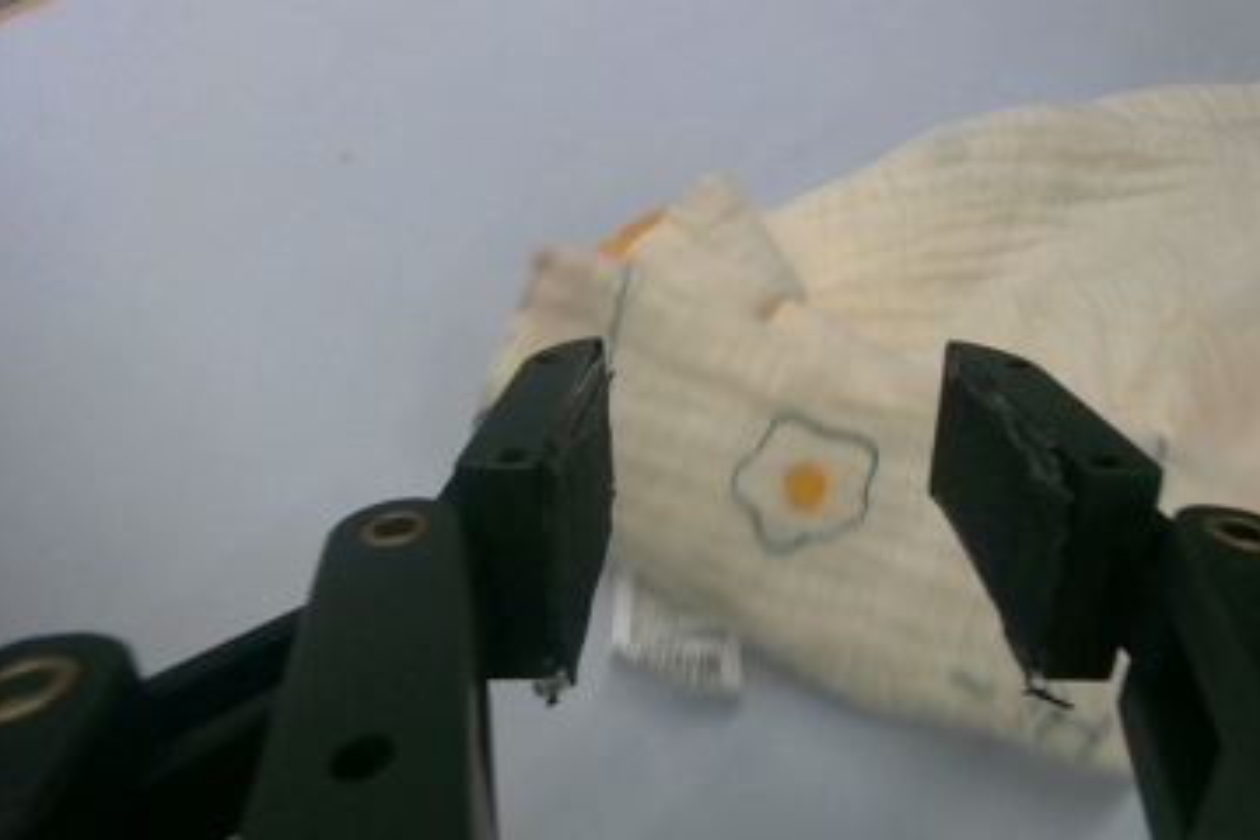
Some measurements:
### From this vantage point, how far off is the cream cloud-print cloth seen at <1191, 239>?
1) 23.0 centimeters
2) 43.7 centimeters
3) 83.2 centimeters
1

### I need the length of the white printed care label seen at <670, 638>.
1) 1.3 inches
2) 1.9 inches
1

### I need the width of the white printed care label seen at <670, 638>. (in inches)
0.6 inches.

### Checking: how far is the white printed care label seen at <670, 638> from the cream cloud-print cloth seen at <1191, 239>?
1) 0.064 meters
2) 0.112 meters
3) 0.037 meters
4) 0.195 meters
4

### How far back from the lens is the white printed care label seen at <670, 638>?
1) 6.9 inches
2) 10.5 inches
1

